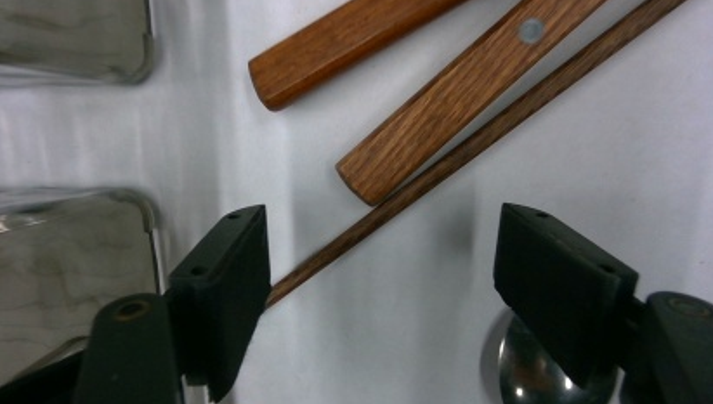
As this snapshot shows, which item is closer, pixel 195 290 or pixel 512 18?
pixel 195 290

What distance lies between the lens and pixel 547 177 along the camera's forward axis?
0.368 ft

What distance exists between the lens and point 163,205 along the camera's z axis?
0.126m

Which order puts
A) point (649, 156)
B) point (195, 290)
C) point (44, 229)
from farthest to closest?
1. point (649, 156)
2. point (44, 229)
3. point (195, 290)

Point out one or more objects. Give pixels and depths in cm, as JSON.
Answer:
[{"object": "wooden handle", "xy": [470, 91], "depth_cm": 9.9}, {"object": "thin chopstick", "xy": [470, 146], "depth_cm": 11.1}]

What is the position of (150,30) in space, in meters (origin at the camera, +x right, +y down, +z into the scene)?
(-0.062, -0.052, 0.112)

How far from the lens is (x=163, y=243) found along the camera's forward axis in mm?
129

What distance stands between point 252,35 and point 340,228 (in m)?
0.065

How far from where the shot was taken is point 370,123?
114 mm

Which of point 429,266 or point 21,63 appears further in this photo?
point 429,266

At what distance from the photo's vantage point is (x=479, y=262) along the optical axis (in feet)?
0.392

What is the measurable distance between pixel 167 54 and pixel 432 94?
0.270 ft

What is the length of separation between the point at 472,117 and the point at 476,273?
5.0 cm

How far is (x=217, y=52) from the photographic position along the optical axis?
0.376ft

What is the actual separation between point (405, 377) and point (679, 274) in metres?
0.091

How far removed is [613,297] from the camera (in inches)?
2.48

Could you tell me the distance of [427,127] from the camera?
10.2 centimetres

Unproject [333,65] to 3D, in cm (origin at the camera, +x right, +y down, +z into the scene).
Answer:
(-0.6, -3.7, 10.1)
